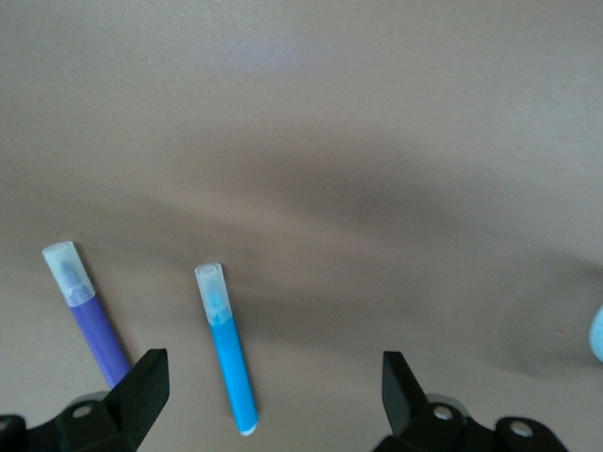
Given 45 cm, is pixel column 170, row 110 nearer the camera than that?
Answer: yes
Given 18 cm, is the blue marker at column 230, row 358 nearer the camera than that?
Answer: no
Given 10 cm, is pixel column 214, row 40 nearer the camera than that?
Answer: no
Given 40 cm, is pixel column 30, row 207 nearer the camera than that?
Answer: yes
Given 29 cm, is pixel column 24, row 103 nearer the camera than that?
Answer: yes
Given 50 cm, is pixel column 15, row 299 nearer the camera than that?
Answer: yes
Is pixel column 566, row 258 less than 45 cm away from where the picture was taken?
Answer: yes
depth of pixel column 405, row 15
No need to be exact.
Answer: Looks like 17 cm.
